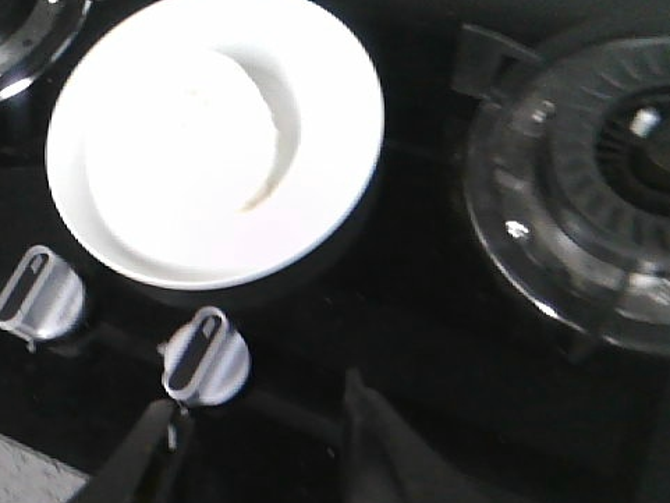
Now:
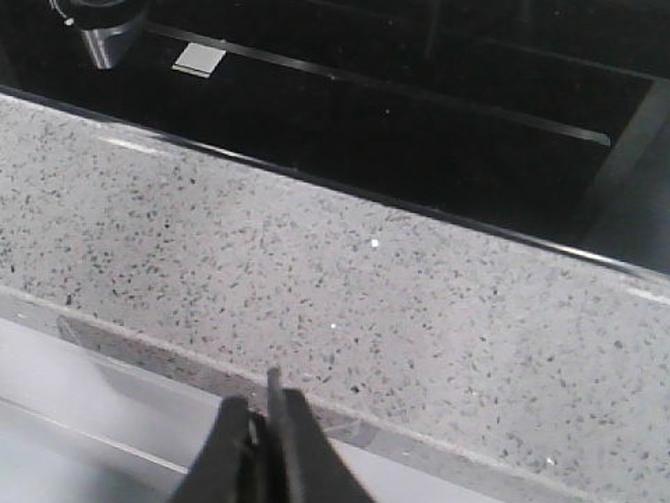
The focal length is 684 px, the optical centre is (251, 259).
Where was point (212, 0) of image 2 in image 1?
[321, 393]
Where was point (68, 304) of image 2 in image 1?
out of view
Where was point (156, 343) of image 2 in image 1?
out of view
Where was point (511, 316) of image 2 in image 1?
out of view
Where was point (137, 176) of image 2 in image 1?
out of view
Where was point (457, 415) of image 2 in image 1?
out of view
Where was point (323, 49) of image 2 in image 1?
hidden
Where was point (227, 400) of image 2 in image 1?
on the gripper
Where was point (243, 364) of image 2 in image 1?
out of view
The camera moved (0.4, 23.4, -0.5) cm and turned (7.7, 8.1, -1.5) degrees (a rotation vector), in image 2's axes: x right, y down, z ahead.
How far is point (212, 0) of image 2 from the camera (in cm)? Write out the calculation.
Same point in image 1: (321, 393)
Lens distortion: small
Without the rotation = (321, 393) rotated by (-7.7, -8.1, 1.5) degrees = (220, 492)
Shift in y = 492 − 0 = 492 px
Pixels from centre = 492 − 259 = 233 px
Depth = (focal length × move down − pixels from centre × move ahead) ÷ shift = (684 × 23.4 − 233 × (-0.5)) ÷ 492 = (16005.6 − (-116.5)) ÷ 492 = 16122.1 ÷ 492 = 32.8 cm
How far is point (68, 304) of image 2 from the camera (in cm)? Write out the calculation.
Same point in image 1: out of view, so can't triangulate
Depth by eye ≈ 26.4 cm
